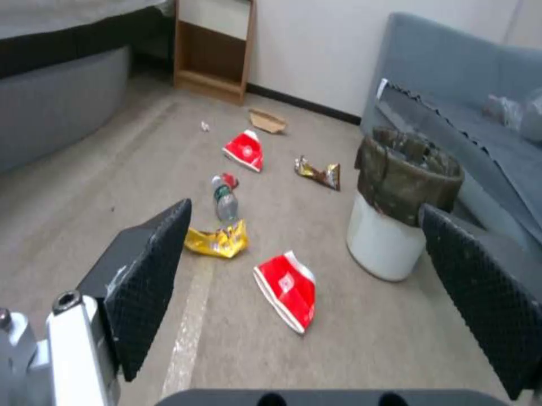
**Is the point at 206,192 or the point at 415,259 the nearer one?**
the point at 415,259

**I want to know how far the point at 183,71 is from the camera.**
approximately 1.551 m

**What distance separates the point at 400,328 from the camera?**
approximately 0.637 m

